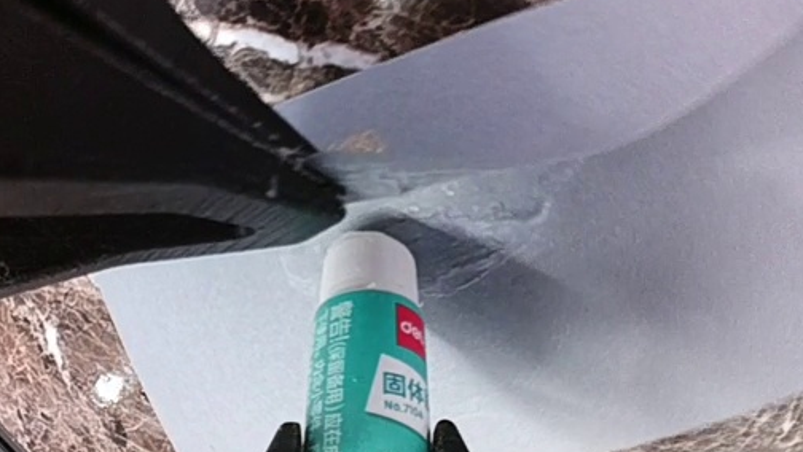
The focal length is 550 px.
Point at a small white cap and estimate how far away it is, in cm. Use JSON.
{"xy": [364, 258], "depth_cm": 11.4}
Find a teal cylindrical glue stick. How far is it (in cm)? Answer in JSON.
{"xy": [367, 430], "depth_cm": 8.1}
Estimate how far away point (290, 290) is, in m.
0.136
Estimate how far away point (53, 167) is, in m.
0.040
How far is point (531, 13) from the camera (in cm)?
11.1
